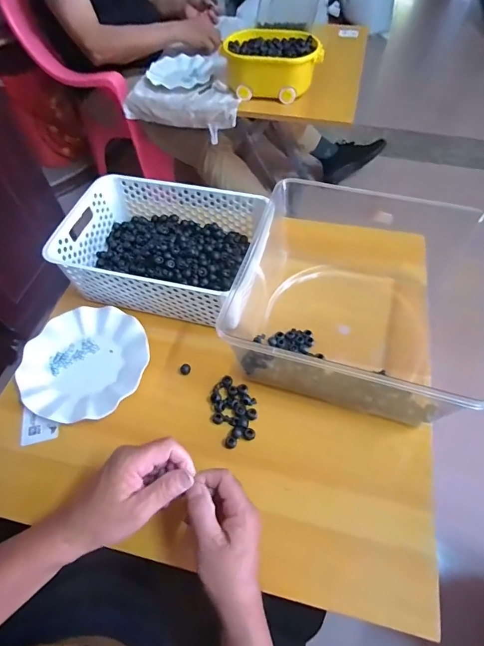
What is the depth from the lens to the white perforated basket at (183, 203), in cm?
62.4
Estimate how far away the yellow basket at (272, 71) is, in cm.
98.7
